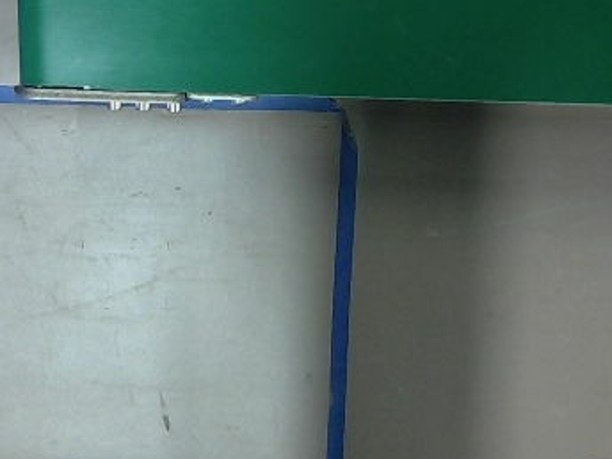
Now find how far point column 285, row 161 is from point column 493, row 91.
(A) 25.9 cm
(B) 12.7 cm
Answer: B
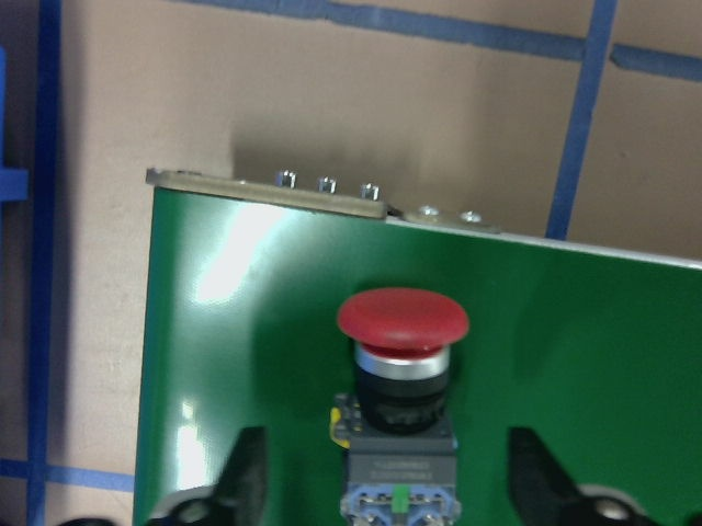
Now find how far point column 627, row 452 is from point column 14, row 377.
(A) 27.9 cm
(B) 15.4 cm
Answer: A
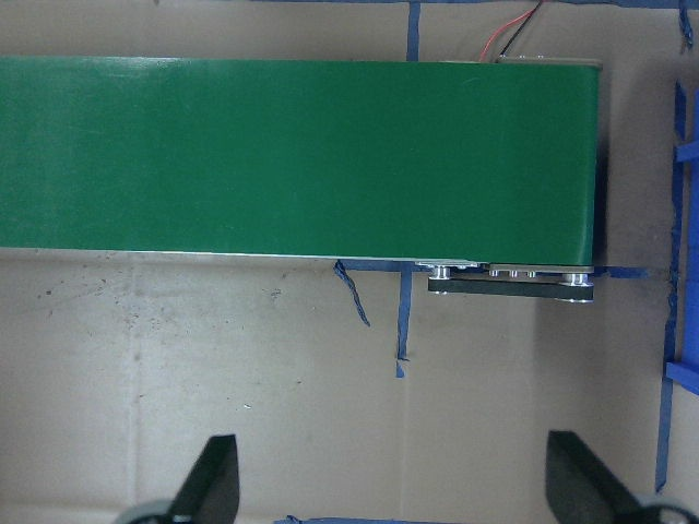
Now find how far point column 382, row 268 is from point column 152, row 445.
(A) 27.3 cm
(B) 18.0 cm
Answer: A
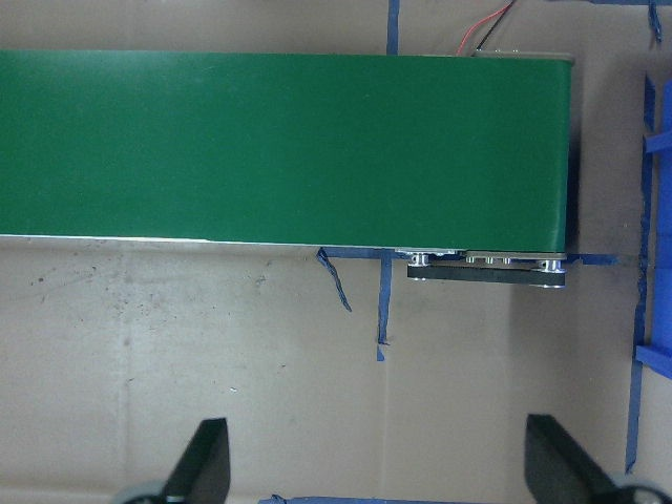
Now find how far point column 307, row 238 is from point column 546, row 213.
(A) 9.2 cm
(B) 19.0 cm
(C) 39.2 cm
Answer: B
